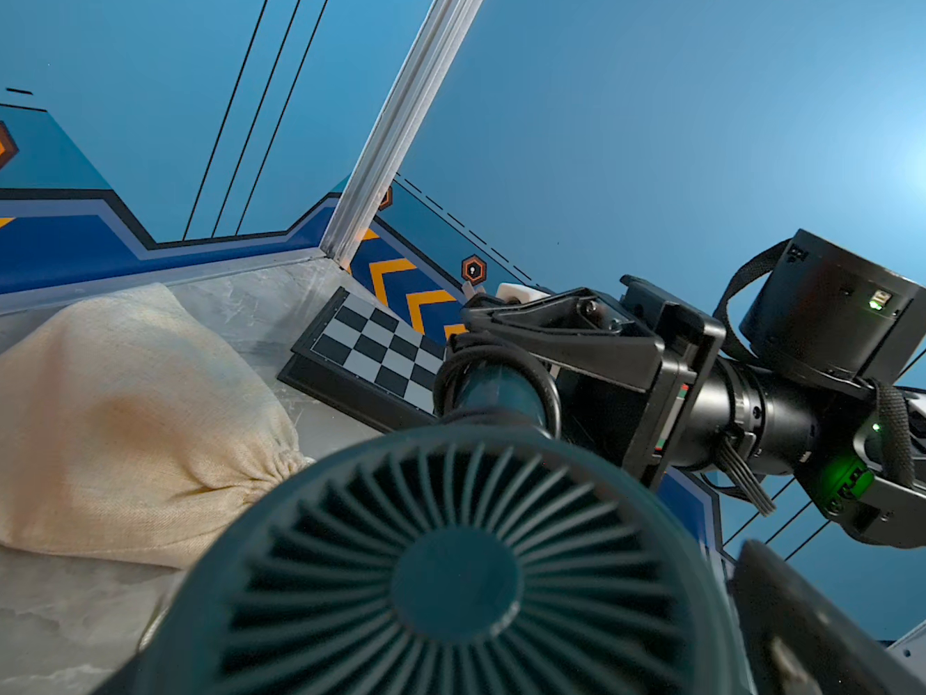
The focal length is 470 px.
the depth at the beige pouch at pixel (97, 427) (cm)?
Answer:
27.3 cm.
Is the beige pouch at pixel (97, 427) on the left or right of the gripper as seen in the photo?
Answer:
Left.
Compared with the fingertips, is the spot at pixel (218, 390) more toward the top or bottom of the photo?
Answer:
Top.
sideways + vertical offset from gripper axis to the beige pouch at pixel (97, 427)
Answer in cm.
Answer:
Left 24.2 cm and down 9.6 cm.
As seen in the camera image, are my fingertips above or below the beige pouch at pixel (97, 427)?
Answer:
Below.
